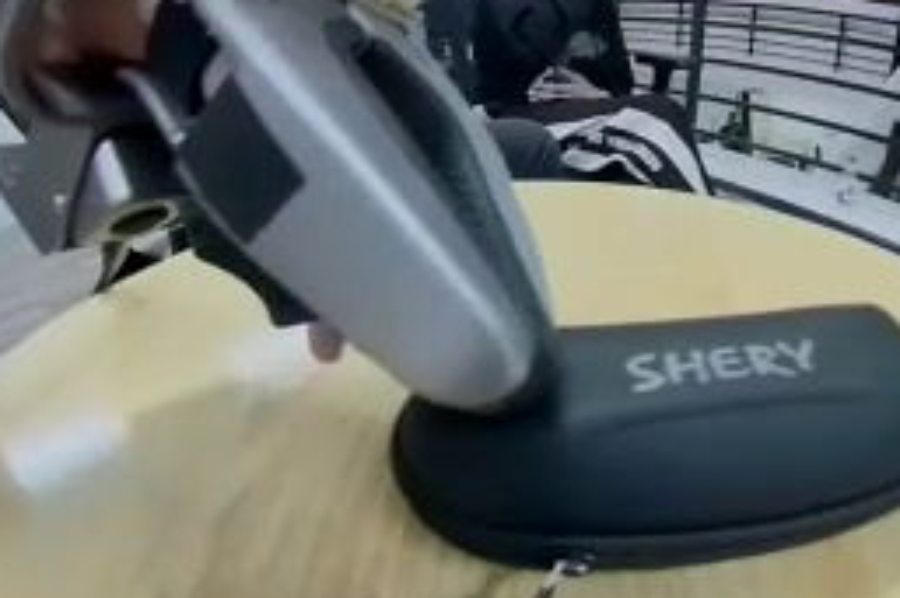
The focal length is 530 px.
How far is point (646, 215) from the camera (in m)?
0.34
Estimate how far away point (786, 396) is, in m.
0.13
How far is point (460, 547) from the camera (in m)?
0.15
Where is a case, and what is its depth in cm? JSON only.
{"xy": [716, 431], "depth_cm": 12.7}
